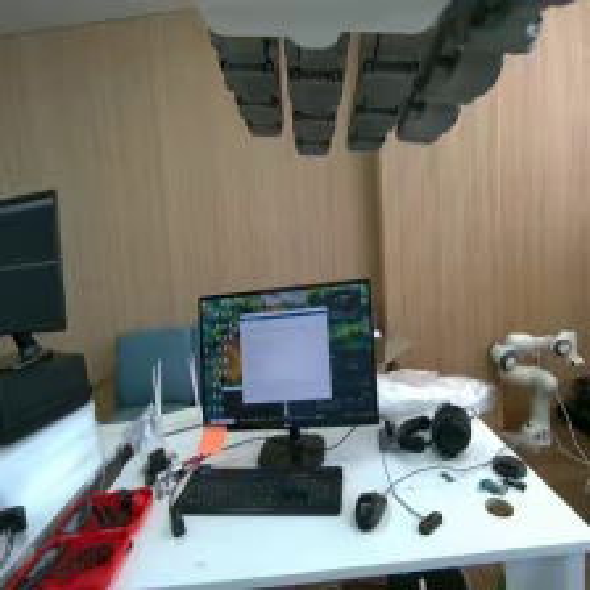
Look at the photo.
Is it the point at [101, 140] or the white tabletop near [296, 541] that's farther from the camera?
the point at [101, 140]
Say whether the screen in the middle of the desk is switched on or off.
The screen in the middle of the desk is switched on.
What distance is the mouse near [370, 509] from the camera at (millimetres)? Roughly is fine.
823 millimetres
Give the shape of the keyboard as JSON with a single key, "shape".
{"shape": "rectangular"}
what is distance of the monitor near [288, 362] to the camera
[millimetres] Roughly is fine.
1100 millimetres
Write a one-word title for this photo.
Workstation
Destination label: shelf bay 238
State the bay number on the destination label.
Bay 238
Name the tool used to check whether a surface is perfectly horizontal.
A spirit level
